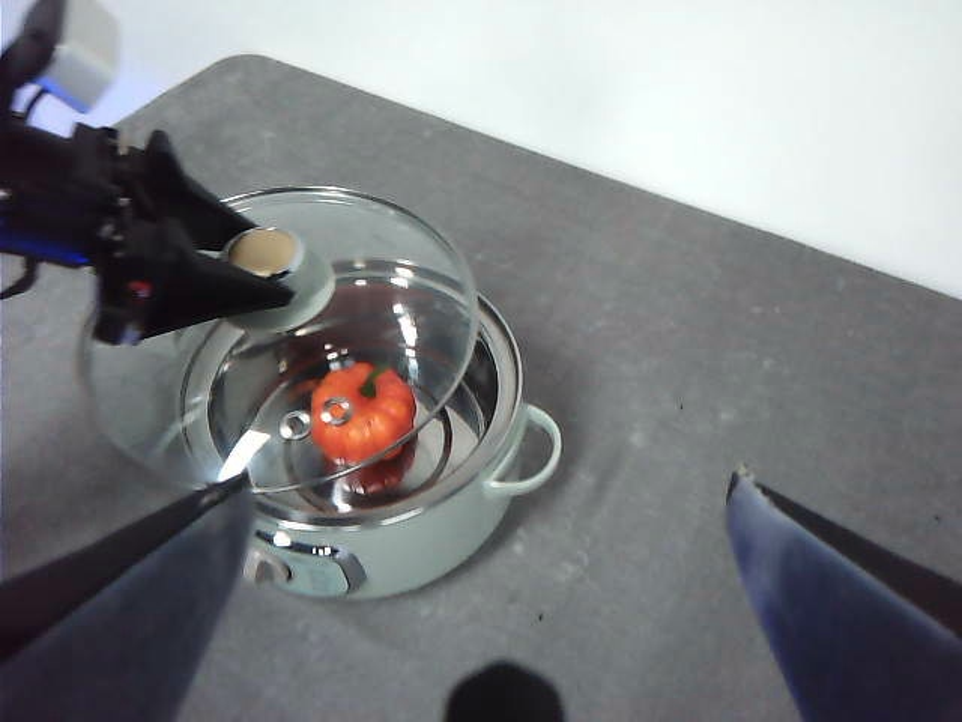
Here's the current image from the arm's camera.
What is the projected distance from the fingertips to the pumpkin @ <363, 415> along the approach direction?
about 0.33 m
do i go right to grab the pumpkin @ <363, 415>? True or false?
false
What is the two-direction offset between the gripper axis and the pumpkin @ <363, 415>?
left by 0.09 m / down by 0.15 m
